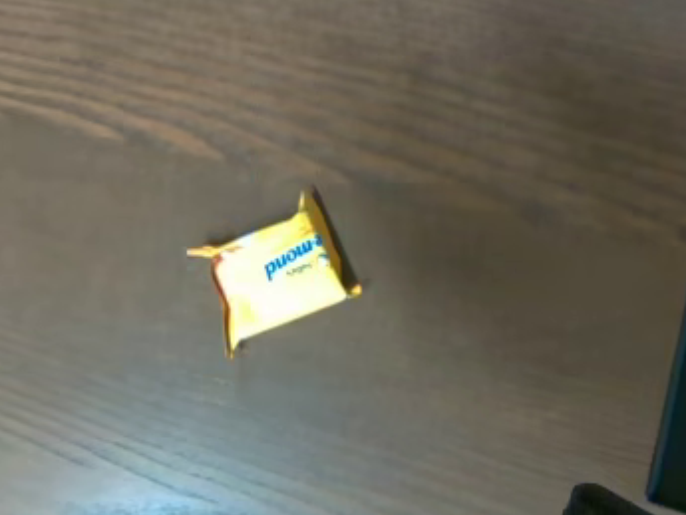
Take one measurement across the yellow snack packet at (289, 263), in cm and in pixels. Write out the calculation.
Physical span ≈ 6.2 cm
Edges: (222, 297), (332, 242)
Apparent span = √((332 - 222)² + (297 - 242)²) = 123 px
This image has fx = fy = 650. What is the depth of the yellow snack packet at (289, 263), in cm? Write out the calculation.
Depth = focal length × physical span / apparent span = 650 × 6.2 / 123 = 32.8 cm
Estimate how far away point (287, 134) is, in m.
0.362
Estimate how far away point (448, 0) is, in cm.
36.6
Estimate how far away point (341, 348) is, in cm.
33.8
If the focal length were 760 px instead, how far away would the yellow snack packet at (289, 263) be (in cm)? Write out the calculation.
Depth = focal length × physical span / apparent span = 760 × 6.2 / 123 = 38.3 cm
